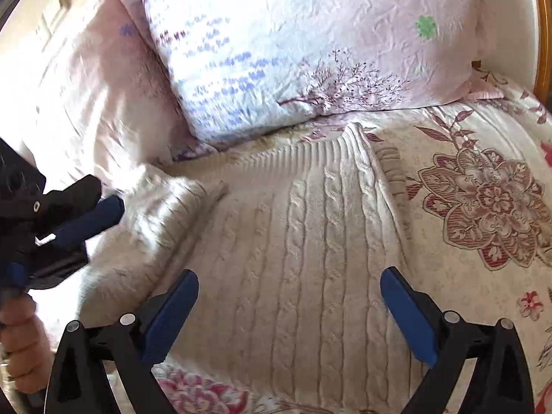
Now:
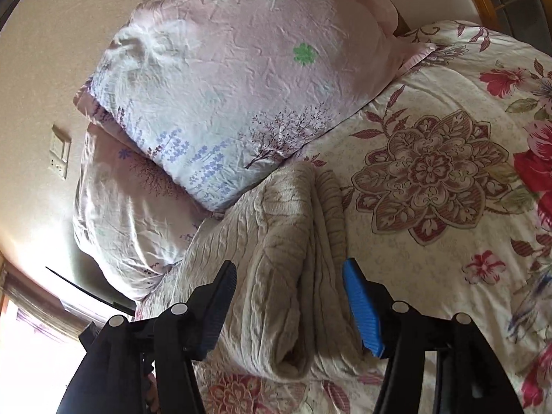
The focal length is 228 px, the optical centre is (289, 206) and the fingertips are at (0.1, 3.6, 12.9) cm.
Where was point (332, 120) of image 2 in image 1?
[400, 102]
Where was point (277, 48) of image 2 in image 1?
[408, 3]
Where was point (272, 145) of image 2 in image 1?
[327, 92]
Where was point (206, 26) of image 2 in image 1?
out of view
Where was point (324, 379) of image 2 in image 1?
[364, 407]
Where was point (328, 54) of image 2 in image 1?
[443, 42]
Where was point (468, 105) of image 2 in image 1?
[530, 161]
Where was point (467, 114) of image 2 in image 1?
[528, 168]
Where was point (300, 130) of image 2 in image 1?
[366, 93]
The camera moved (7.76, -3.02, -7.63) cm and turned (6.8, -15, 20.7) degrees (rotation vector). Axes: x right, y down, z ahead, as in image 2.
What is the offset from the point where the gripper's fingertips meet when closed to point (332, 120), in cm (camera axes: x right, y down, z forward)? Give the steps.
Match in image 1: (400, 102)
Lens distortion: too large to triangulate
Estimated depth ≈ 27.3 cm
Right of the camera ≈ 5.6 cm
Down from the camera ≈ -11.0 cm
Offset = (right, down, depth) - fingertips = (5.6, -11.0, 27.3) - (0.1, 3.6, 12.9) = (5.5, -14.6, 14.4) cm
Would the fingertips close on that exact spot? no
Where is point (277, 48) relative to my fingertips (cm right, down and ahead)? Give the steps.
Match in image 1: (408, 3)
Lens distortion: too large to triangulate
Estimated depth ≈ 19.0 cm
Right of the camera ≈ -1.2 cm
Down from the camera ≈ -15.9 cm
Offset = (right, down, depth) - fingertips = (-1.2, -15.9, 19.0) - (0.1, 3.6, 12.9) = (-1.3, -19.5, 6.1) cm
Would the fingertips close on that exact spot? no
